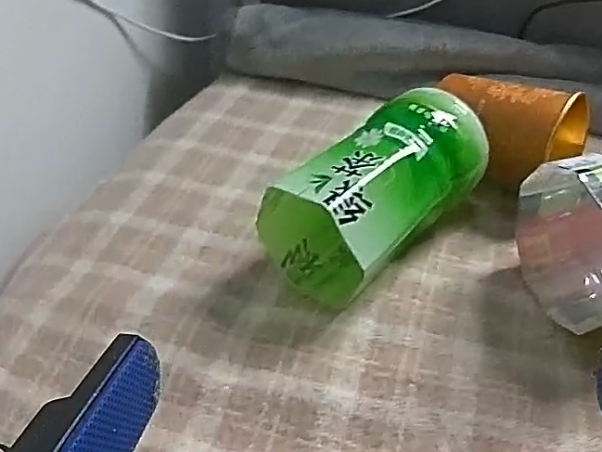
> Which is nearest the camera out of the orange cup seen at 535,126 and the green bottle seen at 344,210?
The green bottle is closer.
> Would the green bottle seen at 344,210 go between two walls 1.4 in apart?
no
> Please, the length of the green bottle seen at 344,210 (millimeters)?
Approximately 123 mm.
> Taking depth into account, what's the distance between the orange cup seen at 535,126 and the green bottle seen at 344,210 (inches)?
Straight line: 4.9 in.
